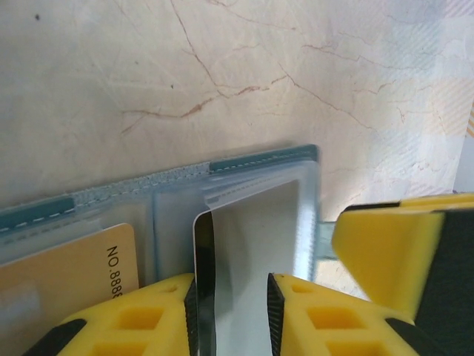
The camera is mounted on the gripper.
Input: Was the camera aimed too far left to have the tan card @ [73, 271] centred?
Output: No
Input: Suppose the tan card @ [73, 271] and the black card @ [205, 278] swapped spots. In the image, which side of the tan card @ [73, 271] would the black card @ [205, 278] then be on: right or left?
Output: Left
Input: Suppose a cable pulls the tan card @ [73, 271] and the black card @ [205, 278] toward the lens at the same speed. Does the tan card @ [73, 271] arrive first?
Output: Yes
Input: Judging sizes from this photo as if everything were the same distance away, would you overestimate or underestimate the size of the black card @ [205, 278] relative to the tan card @ [73, 271]?
Output: Underestimate
